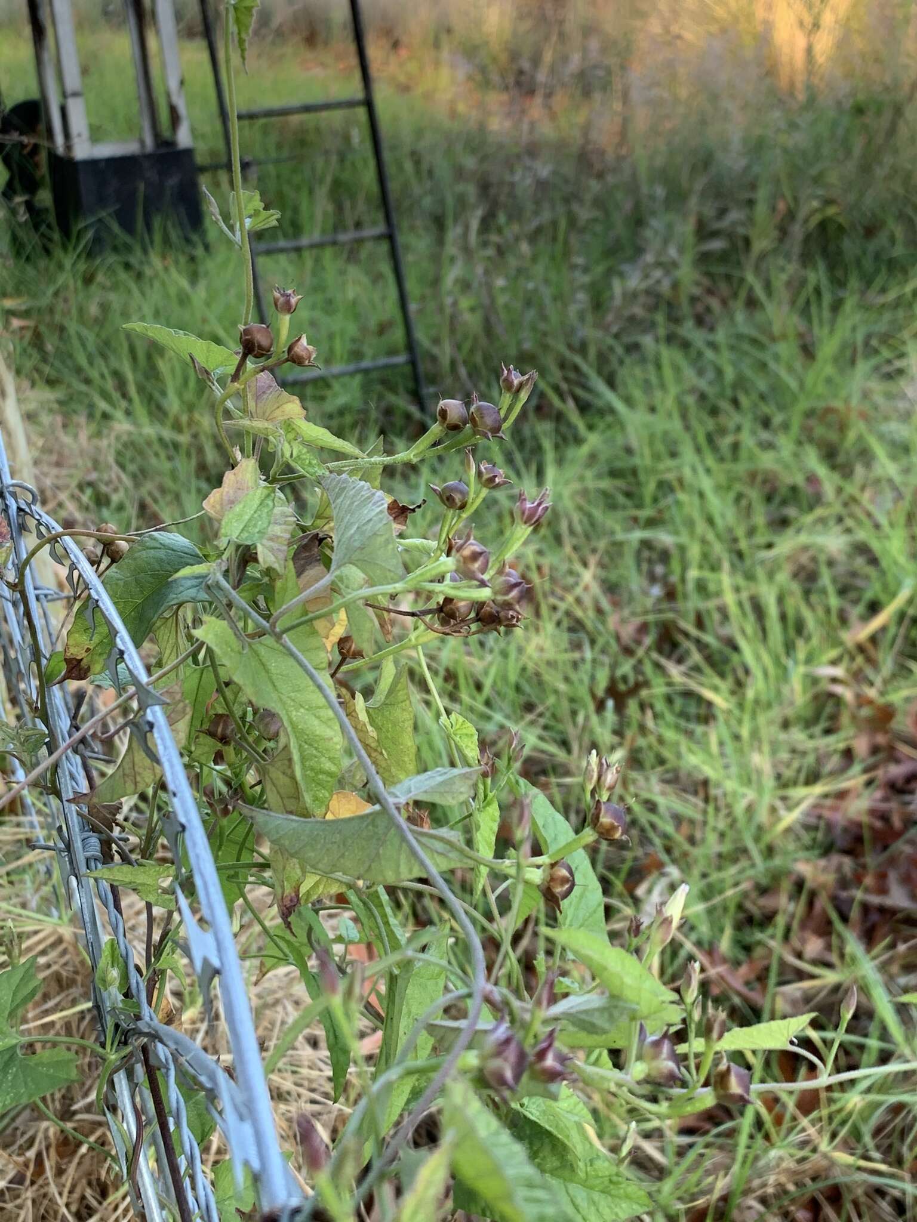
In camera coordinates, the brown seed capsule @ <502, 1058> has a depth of 35.1 centimeters.
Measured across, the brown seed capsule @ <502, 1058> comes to 1.0 centimeters.
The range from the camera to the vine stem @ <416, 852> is 39.4 centimeters.
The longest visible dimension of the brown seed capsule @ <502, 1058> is 1.5 centimeters.
